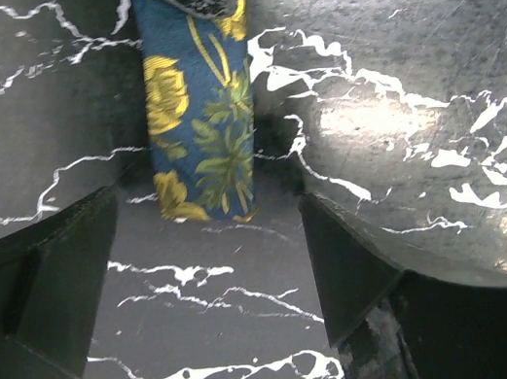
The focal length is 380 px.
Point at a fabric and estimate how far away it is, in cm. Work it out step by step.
Position in the image: (197, 73)
Edge pixels: (144, 74), (247, 66)
Span in pixels = sqrt((247 - 144)^2 + (74 - 66)^2) = 103 px
Real span: about 3.4 cm
Distance = focal length * real span / span in pixels = 380 * 3.4 / 103 = 12.5 cm
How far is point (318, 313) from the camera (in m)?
0.181
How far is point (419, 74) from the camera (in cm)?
13.7
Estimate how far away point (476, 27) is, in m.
0.131
